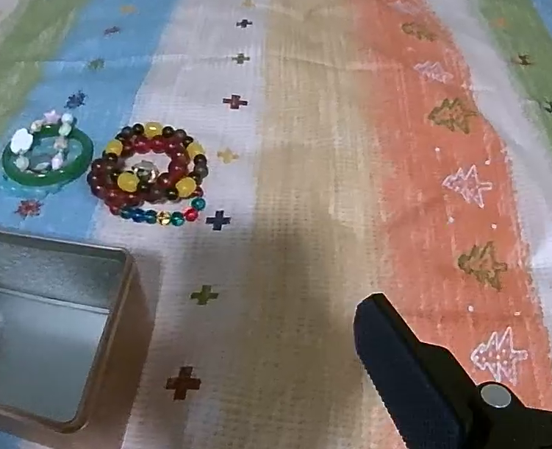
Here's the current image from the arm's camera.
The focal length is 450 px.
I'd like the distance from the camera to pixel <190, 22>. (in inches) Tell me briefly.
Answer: In this image, the depth of pixel <190, 22> is roughly 17.1 in.
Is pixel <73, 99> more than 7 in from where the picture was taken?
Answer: yes
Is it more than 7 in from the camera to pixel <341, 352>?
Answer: yes
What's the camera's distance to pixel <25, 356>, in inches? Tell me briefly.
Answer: From the lens, pixel <25, 356> is about 9.1 in away.
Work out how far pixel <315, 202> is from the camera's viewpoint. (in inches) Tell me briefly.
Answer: Pixel <315, 202> sits 12.3 in from the camera.
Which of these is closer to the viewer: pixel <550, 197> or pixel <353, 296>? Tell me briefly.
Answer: Comparing pixel <550, 197> and pixel <353, 296>, the smaller distance from the camera belongs to pixel <353, 296>.
